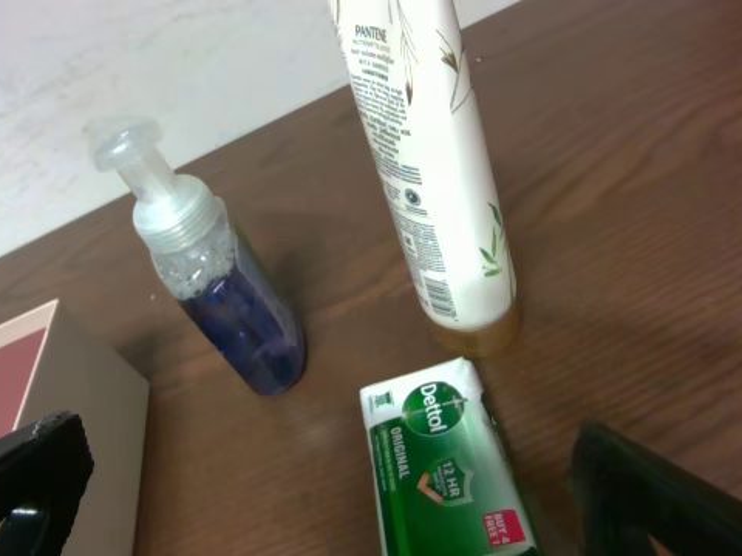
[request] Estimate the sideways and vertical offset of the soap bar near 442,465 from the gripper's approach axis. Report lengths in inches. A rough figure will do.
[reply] right by 2 in, down by 3 in
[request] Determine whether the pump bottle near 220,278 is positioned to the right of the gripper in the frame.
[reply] nope
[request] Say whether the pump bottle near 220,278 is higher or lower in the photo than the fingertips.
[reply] higher
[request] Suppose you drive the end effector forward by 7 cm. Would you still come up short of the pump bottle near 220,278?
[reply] yep
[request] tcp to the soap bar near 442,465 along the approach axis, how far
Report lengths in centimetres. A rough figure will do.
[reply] 8 cm
